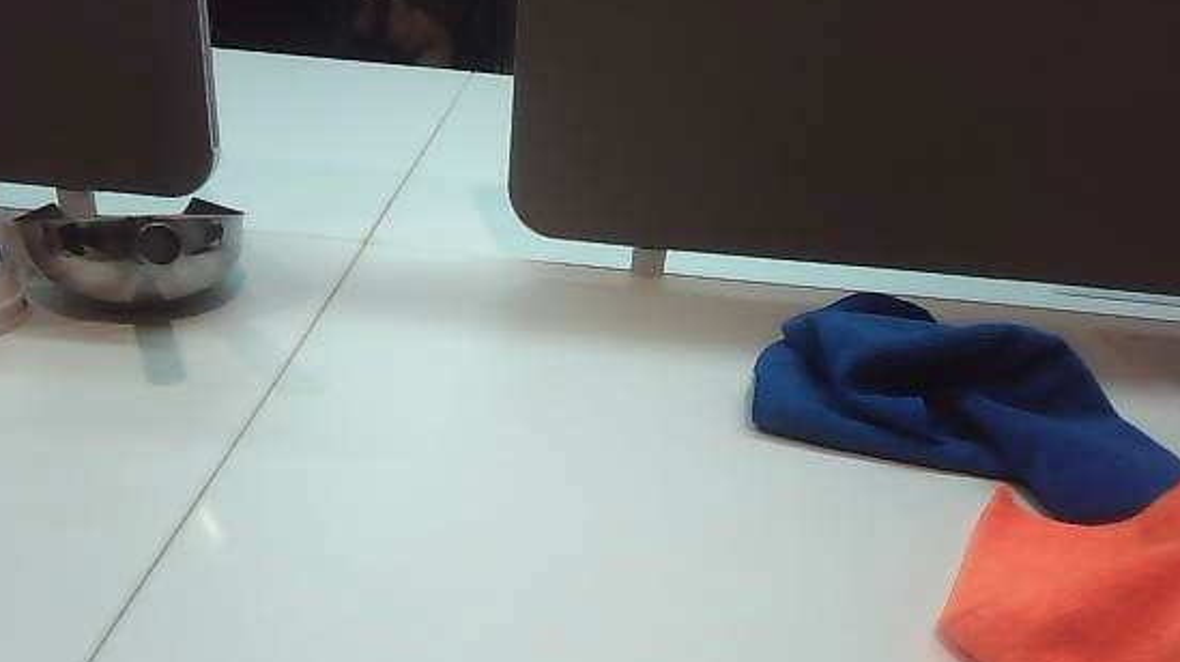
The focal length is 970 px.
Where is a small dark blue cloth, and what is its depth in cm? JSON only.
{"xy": [867, 377], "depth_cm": 49.0}
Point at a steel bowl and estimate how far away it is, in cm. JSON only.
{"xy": [112, 258], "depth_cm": 52.5}
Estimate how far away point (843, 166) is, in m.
0.64
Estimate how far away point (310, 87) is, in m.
1.15
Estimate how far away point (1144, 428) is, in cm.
53.6
